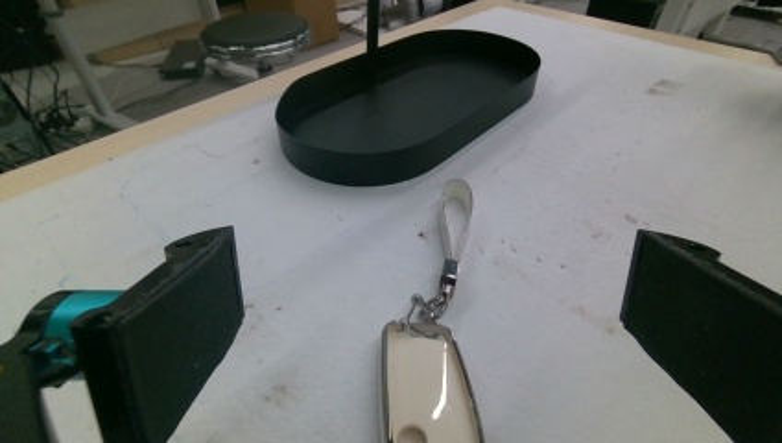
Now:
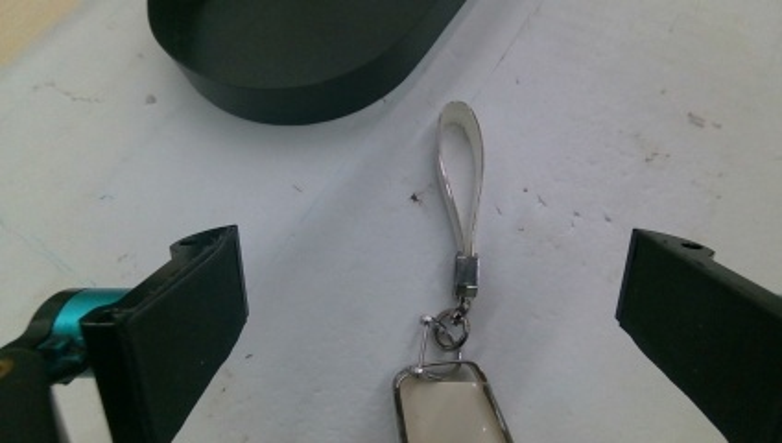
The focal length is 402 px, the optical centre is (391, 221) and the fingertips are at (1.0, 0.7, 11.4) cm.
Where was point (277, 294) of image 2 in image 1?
[310, 275]
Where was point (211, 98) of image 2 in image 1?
[295, 163]
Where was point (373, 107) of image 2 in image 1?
[402, 184]
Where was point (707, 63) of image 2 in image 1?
[639, 190]
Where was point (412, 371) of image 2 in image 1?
[397, 322]
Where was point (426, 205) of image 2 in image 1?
[429, 240]
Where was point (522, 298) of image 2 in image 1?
[492, 302]
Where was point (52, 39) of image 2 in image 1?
[206, 126]
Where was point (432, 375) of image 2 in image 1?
[414, 331]
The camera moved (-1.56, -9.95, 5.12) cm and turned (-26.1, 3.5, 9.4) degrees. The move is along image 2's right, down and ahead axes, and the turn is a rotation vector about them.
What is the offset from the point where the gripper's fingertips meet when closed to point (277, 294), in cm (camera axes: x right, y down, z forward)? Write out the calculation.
In image 1: (310, 275)
Lens distortion: small
Without the rotation = (310, 275) rotated by (26.1, -3.5, -9.4) degrees = (275, 103)
Parallax in y = 103 − 294 = -191 px
Pixels from centre = 103 − 221 = -118 px
Depth = (focal length × move down − pixels from centre × move ahead) / parallax = (402 × (-9.95) − (-118) × 5.12) / (-191) = (-3999.9 − (-604.16)) / (-191) = -3395.74 / (-191) = 17.8 cm
Right of the camera = (x − centre x) × depth / focal length = (277 − 391) × 17.8 / 402 = -5.0 cm
Down from the camera = (y − centre y) × depth / focal length = (294 − 221) × 17.8 / 402 = 3.2 cm
Offset = (right, down, depth) − fingertips = (-5.0, 3.2, 17.8) − (1.0, 0.7, 11.4) = (-6.0, 2.5, 6.4) cm
Is that point where the fingertips would close? no
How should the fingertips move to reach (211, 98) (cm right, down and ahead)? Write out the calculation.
In image 1: (295, 163)
Lens distortion: small
Without the rotation = (295, 163) rotated by (26.1, -3.5, -9.4) degrees = (220, -31)
Parallax in y = -31 − 98 = -129 px
Pixels from centre = -31 − 221 = -252 px
Depth = (focal length × move down − pixels from centre × move ahead) / parallax = (402 × (-9.95) − (-252) × 5.12) / (-129) = (-3999.9 − (-1290.24)) / (-129) = -2709.66 / (-129) = 21.0 cm
Right of the camera = (x − centre x) × depth / focal length = (211 − 391) × 21.0 / 402 = -9.4 cm
Down from the camera = (y − centre y) × depth / focal length = (98 − 221) × 21.0 / 402 = -6.4 cm
Offset = (right, down, depth) − fingertips = (-9.4, -6.4, 21.0) − (1.0, 0.7, 11.4) = (-10.4, -7.1, 9.6) cm
Is that point where the fingertips would close? no
